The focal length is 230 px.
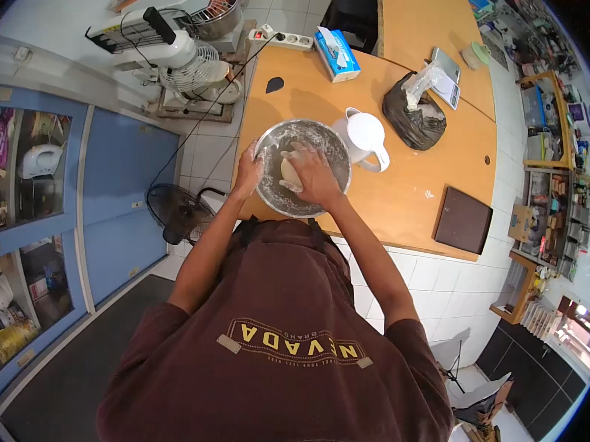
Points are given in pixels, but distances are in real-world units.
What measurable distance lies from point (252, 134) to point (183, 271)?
530 mm

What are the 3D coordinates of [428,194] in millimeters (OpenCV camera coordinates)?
(537, -109, 797)

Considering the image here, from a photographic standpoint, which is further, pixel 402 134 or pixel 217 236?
pixel 402 134

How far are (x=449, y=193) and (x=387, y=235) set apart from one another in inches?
13.81

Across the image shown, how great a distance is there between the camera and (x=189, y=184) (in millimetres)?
1415

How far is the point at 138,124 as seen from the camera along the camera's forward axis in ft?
2.708

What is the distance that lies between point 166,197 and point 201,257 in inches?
39.48

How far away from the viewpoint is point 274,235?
0.514 m

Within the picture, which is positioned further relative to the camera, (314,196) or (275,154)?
(275,154)

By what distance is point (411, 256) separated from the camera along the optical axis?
1.657 meters

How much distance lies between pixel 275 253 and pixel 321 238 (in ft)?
0.598

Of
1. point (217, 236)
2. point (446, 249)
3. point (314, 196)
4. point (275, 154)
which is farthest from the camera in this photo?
point (446, 249)

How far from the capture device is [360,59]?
0.665 metres

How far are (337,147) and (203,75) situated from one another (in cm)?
86.5

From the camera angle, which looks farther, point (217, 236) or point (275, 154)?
point (275, 154)

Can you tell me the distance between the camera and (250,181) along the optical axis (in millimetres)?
480

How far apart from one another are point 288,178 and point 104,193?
72.2 cm

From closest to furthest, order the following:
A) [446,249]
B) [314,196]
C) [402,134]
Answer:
[314,196] < [402,134] < [446,249]

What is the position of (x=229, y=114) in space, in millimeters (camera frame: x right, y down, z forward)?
(-403, -682, 1282)

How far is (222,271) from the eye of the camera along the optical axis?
1.435 ft

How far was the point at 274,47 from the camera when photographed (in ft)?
2.149

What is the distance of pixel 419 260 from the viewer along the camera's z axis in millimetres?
1600

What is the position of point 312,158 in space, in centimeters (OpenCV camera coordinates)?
(4.2, -14.6, 51.6)
